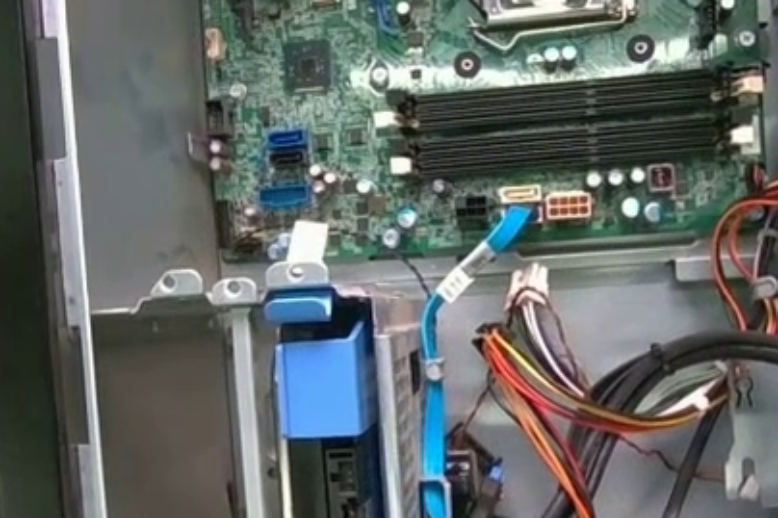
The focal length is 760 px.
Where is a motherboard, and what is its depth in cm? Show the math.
Location: (453, 41)
Opposite edges: (207, 60), (759, 48)
Size in the image = sqrt((759 - 207)**2 + (60 - 48)**2) = 552 px
Physical size ~ 24.9 cm
Distance = focal length * physical size / size in the image = 760 * 24.9 / 552 = 34.3 cm
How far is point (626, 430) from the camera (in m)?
0.285
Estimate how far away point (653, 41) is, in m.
0.334
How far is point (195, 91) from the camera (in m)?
0.349
